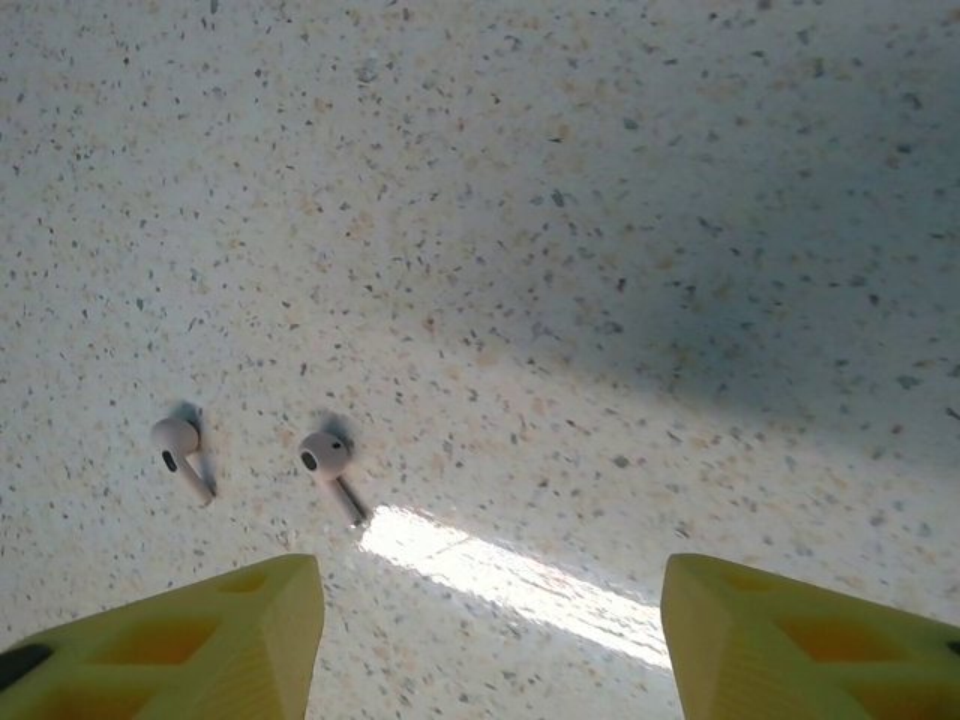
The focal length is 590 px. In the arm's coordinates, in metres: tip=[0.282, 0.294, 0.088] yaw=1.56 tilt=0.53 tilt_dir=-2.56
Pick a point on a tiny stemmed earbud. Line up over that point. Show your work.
Tiny stemmed earbud: at (174, 435)
Spot straight below the gripper: (574, 480)
Error right in the image ≈ -0.134 m
Error up in the image ≈ 0.009 m
Image right, in the arm's axes = (cos(yaw), sin(yaw)) = (cos(1.56), sin(1.56)) = (0.011, 1.000)
Image up, in the arm's axes = (-sin(yaw), cos(yaw)) = (-1.000, 0.011)
Move = error right × image right + error up × image up = -0.134 × (0.011, 1.000) + 0.009 × (-1.000, 0.011) = (-0.010, -0.134) m
Goal = tip + move = (0.282, 0.294) + (-0.010, -0.134) = (0.272, 0.160) m
Distance to move = √((-0.010)² + (-0.134)²) = 0.134 m
Lined up before the move (within 0.02 m)? 0.134 ≥ 0.02, so no
